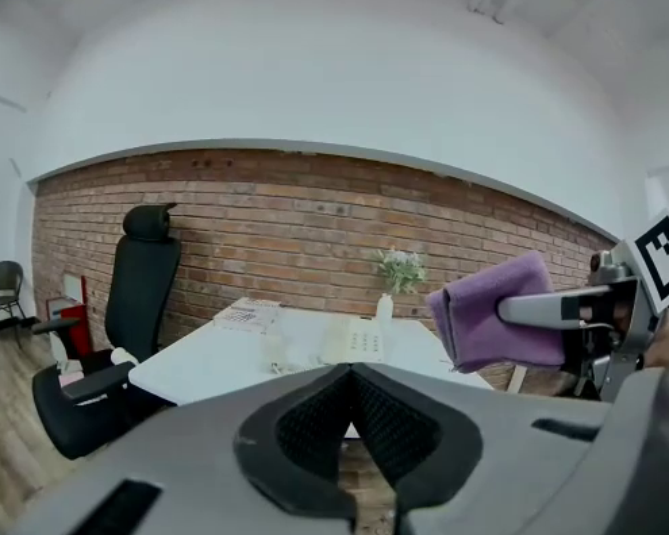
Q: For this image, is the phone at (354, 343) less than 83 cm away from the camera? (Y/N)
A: Y
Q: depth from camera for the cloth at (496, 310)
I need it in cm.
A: 16.4 cm
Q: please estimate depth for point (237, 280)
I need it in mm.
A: 877 mm
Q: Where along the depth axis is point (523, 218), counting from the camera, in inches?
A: 34.0 in
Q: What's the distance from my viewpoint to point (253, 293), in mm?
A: 882 mm
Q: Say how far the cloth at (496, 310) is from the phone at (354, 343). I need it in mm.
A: 409 mm
